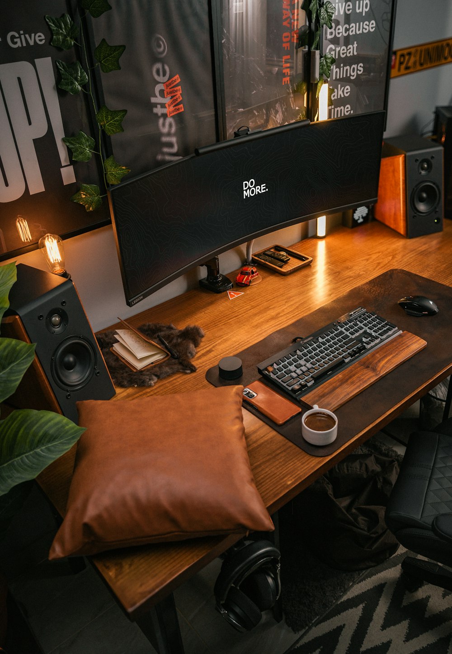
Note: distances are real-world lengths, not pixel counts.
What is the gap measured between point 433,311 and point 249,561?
98cm

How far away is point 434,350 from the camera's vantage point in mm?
1524

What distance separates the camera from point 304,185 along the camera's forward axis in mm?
1906

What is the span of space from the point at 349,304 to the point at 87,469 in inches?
41.2

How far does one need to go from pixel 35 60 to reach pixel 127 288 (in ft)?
2.03

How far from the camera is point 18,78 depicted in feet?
4.31

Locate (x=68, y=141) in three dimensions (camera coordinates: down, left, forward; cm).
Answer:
(-51, 43, 144)

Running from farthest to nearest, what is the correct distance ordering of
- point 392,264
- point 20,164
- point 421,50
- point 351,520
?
1. point 421,50
2. point 392,264
3. point 351,520
4. point 20,164

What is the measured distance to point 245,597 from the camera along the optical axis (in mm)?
1132

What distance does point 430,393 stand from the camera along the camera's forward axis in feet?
7.22

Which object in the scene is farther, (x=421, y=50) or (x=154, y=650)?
(x=421, y=50)

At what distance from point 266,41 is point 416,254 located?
3.13ft

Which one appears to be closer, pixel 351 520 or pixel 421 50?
pixel 351 520

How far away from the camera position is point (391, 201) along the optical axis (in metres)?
2.20

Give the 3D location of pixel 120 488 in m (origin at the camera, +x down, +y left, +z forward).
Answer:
(0.31, 0.20, 1.02)

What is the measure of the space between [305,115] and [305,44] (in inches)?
9.7

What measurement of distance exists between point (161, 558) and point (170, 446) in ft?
0.70

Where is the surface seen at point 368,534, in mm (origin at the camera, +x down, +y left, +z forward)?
(654, -449, 1652)

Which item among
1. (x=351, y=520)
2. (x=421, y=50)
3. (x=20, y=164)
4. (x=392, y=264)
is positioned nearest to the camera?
(x=20, y=164)

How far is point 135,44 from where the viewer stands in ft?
4.86

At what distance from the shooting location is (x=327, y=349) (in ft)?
4.96

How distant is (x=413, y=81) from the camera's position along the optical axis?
249cm

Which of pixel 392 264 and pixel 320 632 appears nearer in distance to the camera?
pixel 320 632
